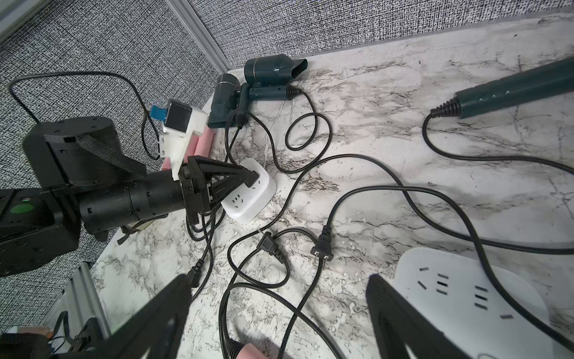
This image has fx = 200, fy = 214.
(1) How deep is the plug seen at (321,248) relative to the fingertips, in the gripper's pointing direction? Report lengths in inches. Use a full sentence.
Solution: The remaining forward travel before the fingers are even with the plug seen at (321,248) is 5.0 in.
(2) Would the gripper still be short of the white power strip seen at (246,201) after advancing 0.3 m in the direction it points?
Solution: No
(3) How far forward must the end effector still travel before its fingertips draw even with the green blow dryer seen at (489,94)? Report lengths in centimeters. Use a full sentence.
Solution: Measured along the approach axis, the fingertips are short of the green blow dryer seen at (489,94) by 19.6 cm.
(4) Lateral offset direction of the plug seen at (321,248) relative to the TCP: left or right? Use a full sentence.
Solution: From the hand's current position, the plug seen at (321,248) is to the right.
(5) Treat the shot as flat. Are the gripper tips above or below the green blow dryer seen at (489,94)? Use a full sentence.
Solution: The gripper tips appear below the green blow dryer seen at (489,94) in the shot.
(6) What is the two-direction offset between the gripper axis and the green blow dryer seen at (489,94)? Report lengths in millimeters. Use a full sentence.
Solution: The alignment correction needed for the green blow dryer seen at (489,94) in the end effector's frame is 251 mm right and 60 mm up.
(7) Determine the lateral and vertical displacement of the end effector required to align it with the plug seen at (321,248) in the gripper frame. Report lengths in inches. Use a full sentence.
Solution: In the gripper frame, pointing the fingers straight at the plug seen at (321,248) calls for a shift of 2.1 in right and 4.2 in down.
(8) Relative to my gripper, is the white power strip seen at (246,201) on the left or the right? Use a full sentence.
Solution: The white power strip seen at (246,201) lies to the gripper's left.
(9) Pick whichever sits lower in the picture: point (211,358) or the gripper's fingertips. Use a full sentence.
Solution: Point (211,358) is lower in the picture.
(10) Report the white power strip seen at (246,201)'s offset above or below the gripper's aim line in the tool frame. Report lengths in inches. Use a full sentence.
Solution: The gripper's vertical error to the white power strip seen at (246,201), expressed in its own frame, is 3.7 in down.
